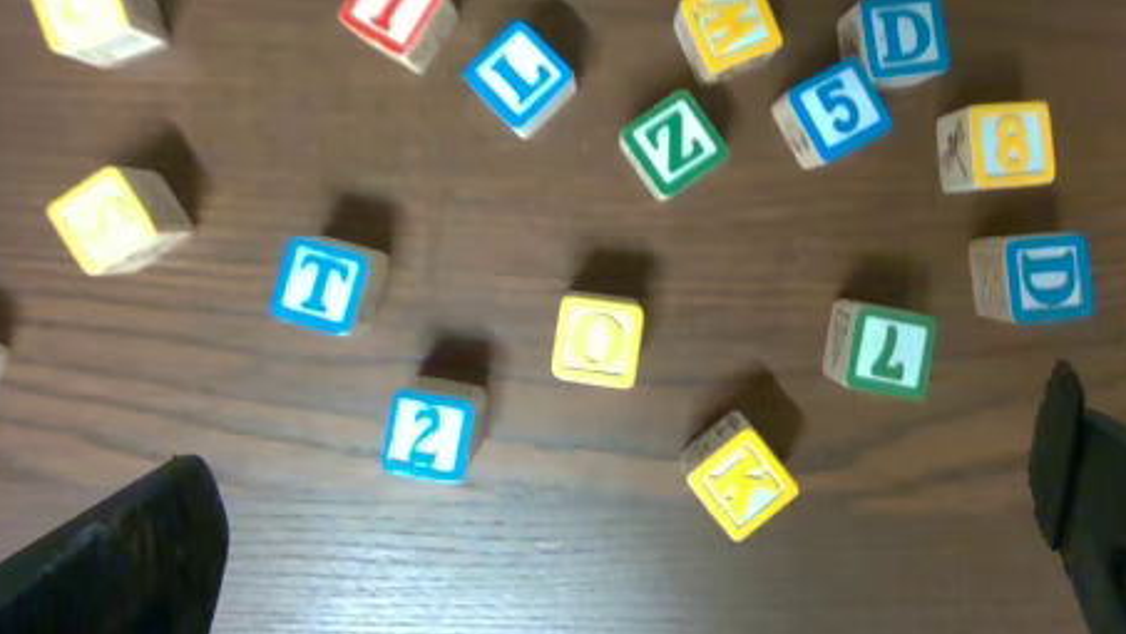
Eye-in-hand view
1. Looking at the block @ (x=739, y=478), how wide is it?
approximately 1.2 in
2. What is the depth value of the block @ (x=739, y=478)?
approximately 11.4 in
